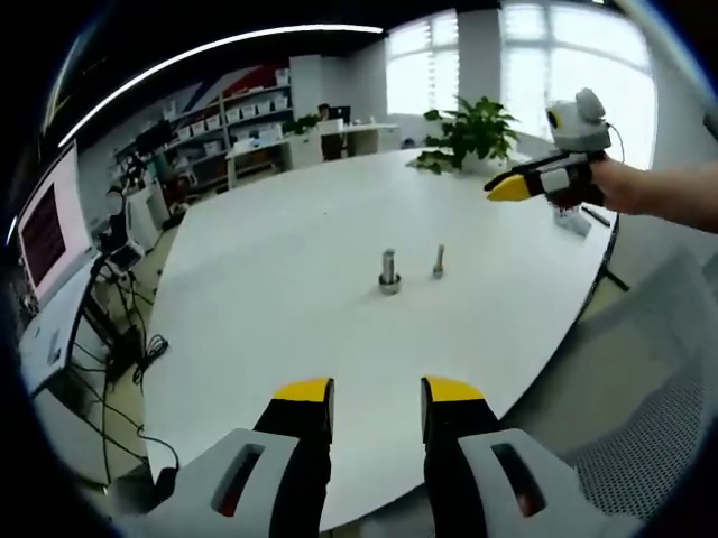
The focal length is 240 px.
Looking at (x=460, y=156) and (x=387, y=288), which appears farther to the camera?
(x=460, y=156)

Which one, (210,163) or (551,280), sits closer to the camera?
(551,280)

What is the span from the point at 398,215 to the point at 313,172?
0.60 m

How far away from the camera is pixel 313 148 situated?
2664 mm

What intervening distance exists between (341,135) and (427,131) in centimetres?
149.8

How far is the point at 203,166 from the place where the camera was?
12.363ft

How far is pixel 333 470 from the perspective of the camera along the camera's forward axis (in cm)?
17.7

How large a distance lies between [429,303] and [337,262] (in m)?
0.19

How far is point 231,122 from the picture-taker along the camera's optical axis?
142.11 inches

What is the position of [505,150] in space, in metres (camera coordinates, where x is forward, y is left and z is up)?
(0.854, -0.601, 0.561)

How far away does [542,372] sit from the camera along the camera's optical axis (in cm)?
24.6

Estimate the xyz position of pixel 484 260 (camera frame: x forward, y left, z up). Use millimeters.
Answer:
(430, -217, 26)

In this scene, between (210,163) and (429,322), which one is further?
(210,163)

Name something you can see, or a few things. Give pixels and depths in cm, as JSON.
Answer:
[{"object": "washer", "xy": [389, 288], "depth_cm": 36.3}, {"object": "smaller bolt", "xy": [439, 261], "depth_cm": 38.1}]

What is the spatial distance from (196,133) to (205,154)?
0.55 metres

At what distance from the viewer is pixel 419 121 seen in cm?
323.2

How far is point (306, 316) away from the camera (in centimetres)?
34.1

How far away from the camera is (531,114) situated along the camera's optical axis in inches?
63.52
